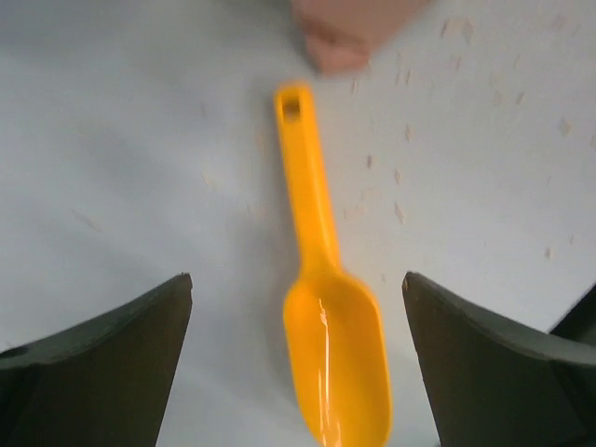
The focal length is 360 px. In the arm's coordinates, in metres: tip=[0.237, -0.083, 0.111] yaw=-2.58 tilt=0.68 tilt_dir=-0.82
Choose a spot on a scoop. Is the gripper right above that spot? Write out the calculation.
Scoop: at (331, 316)
Where the gripper would land: (315, 230)
Error right in the picture ≈ 0.010 m
Error up in the picture ≈ -0.055 m
Picture right, in the arm's axes = (cos(yaw), sin(yaw)) = (cos(-2.58), sin(-2.58)) = (-0.846, -0.533)
Picture up, in the arm's axes = (-sin(yaw), cos(yaw)) = (0.533, -0.846)
Move = error right · picture right + error up · picture up = 0.010 · (-0.846, -0.533) + (-0.055) · (0.533, -0.846) = (-0.038, 0.041) m
Target = tip + move = (0.237, -0.083) + (-0.038, 0.041) = (0.199, -0.042) m
Length of the move = √((-0.038)² + 0.041²) = 0.056 m
Lined up (within 0.02 m)? 0.056 ≥ 0.02, so no
